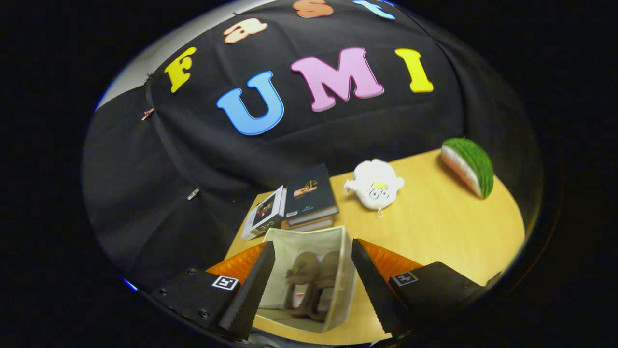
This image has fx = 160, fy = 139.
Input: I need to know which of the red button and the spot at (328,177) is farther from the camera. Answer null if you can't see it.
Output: null
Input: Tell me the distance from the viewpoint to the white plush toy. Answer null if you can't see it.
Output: 45.8 cm.
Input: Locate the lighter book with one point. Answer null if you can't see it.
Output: (262,212)
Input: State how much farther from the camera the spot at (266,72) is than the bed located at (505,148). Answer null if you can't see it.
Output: null
